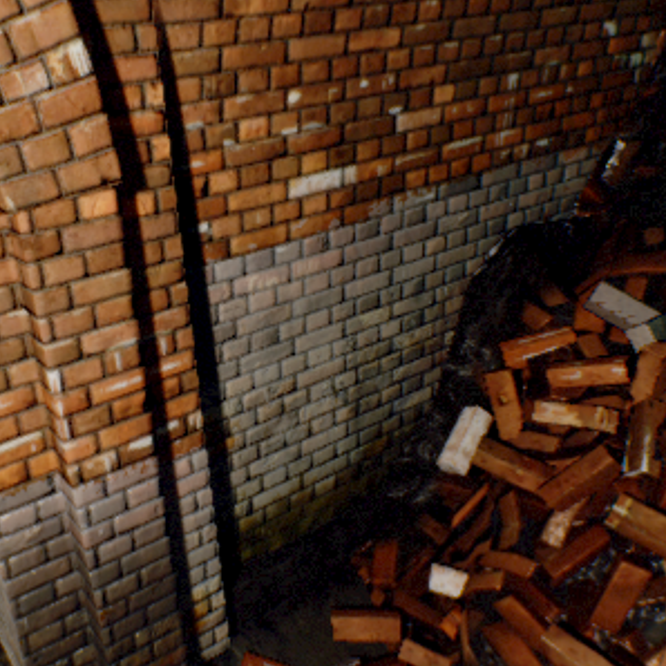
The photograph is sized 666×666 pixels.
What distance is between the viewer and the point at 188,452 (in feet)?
9.50

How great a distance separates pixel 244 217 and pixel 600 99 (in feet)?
8.05

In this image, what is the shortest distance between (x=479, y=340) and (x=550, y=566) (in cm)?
128

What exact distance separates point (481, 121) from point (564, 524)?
6.36 ft

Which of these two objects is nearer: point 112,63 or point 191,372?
point 112,63

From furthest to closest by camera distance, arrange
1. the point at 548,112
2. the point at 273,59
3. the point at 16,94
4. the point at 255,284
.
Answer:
1. the point at 548,112
2. the point at 255,284
3. the point at 273,59
4. the point at 16,94

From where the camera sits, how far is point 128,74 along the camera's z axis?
7.59 feet

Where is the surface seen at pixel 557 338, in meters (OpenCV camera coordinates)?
(0.98, 0.02, 3.55)

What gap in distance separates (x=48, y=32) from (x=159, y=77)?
0.48 m

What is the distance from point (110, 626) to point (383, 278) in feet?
6.67

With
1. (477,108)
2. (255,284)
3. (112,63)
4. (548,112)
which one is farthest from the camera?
(548,112)

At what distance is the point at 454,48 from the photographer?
3.46 m

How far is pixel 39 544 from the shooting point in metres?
2.59

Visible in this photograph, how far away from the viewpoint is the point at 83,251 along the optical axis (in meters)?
2.26

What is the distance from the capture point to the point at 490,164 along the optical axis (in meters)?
3.93

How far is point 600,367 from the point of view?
3.33m

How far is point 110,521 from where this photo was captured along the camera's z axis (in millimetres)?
2604

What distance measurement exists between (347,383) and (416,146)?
3.91 feet

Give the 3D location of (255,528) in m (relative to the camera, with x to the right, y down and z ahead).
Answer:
(-0.41, 0.96, 3.53)

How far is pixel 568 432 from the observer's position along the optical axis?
340 centimetres

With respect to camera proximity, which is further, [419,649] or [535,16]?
[535,16]

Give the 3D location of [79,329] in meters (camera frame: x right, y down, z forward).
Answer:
(-0.87, -0.01, 2.32)

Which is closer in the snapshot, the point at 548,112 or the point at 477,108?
the point at 477,108
